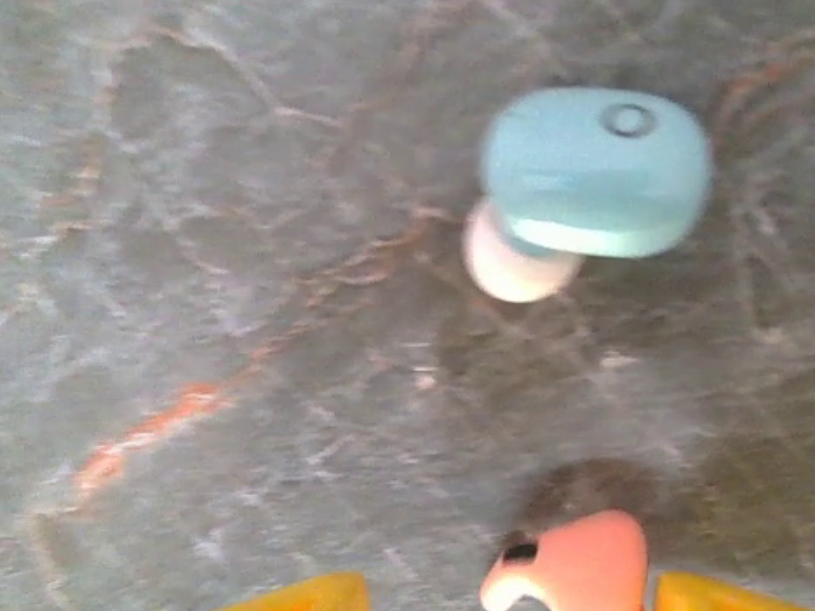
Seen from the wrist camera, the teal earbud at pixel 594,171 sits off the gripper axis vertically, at 6.0 cm up.
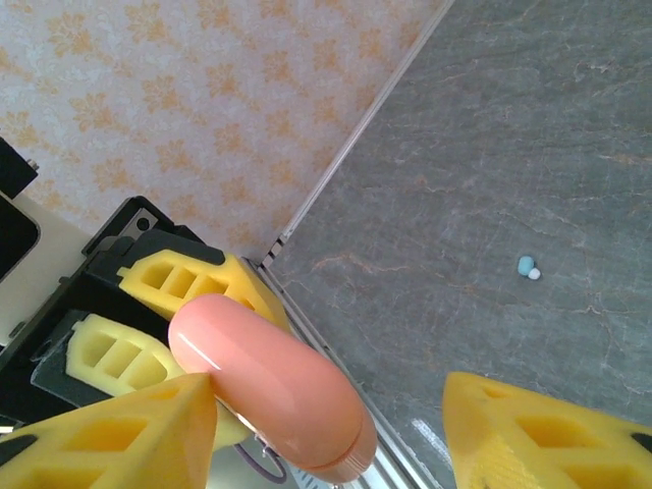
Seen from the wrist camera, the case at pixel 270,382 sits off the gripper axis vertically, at 0.6 cm up.
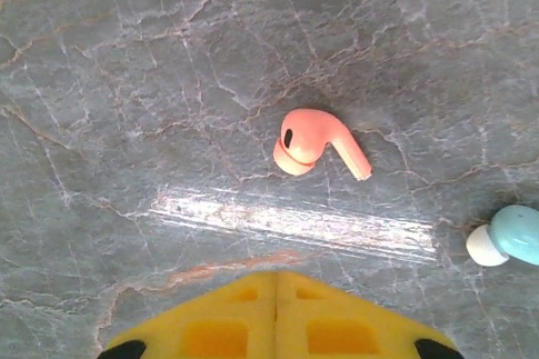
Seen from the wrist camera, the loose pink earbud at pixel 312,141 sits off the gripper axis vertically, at 1.2 cm up.
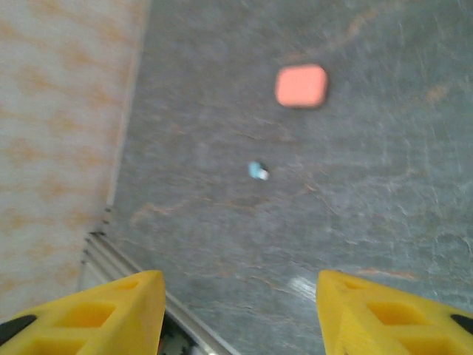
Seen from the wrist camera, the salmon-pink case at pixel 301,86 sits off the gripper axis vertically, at 2.0 cm up.
